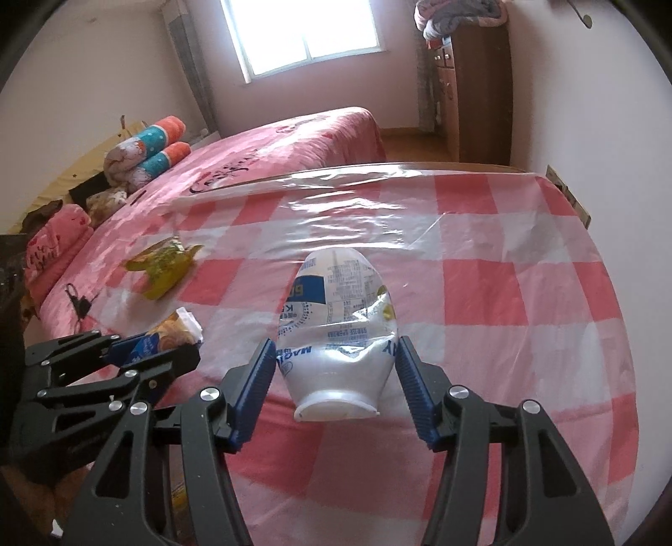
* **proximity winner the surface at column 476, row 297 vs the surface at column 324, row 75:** surface at column 476, row 297
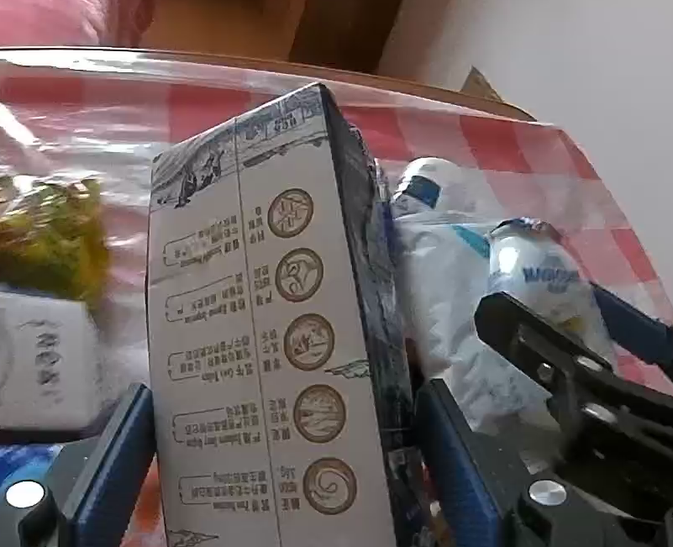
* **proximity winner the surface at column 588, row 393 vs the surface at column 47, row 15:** surface at column 588, row 393
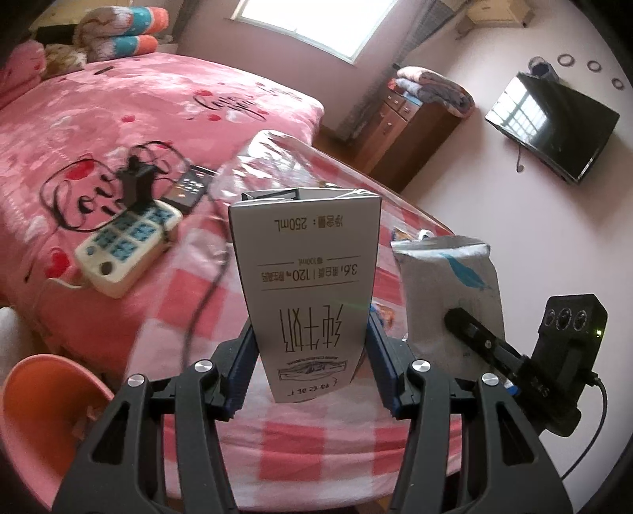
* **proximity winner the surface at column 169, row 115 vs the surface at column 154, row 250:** surface at column 154, row 250
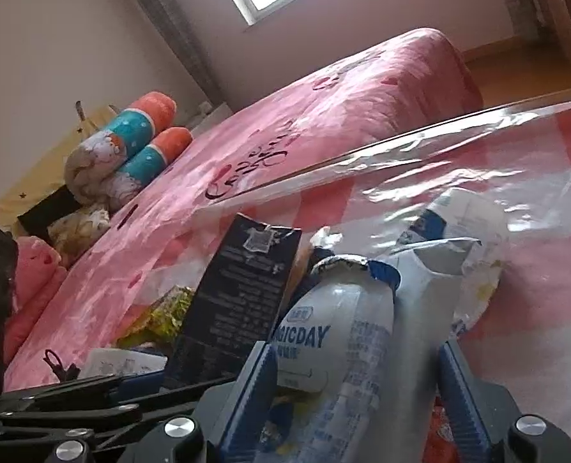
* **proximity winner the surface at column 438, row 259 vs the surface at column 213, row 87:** surface at column 438, row 259
